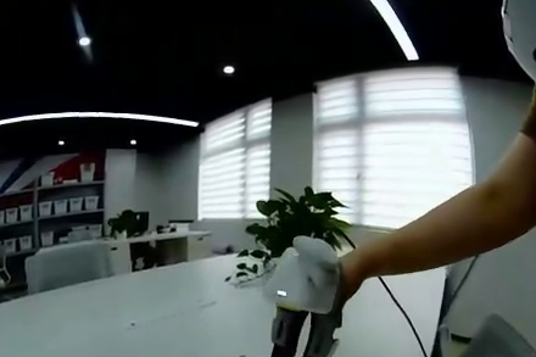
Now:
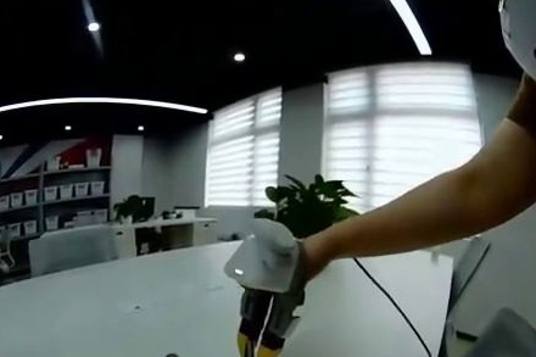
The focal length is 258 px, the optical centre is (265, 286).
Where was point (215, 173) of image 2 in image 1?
[207, 186]
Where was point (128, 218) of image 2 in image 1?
[123, 233]
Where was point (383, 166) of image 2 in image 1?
[373, 174]
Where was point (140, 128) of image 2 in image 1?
[133, 142]
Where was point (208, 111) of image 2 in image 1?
[200, 124]
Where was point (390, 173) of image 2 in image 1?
[380, 181]
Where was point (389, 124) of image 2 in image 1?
[378, 132]
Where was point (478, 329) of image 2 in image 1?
[470, 332]
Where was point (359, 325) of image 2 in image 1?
[351, 336]
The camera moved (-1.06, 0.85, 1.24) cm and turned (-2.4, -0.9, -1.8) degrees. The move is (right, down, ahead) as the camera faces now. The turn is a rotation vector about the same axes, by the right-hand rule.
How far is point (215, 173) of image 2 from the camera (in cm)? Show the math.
In image 1: (207, 186)
Lens distortion: too large to triangulate
Depth by eye ≈ 408.4 cm
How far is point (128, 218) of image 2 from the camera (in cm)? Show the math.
In image 1: (123, 233)
Lens distortion: too large to triangulate
Depth by eye ≈ 299.7 cm
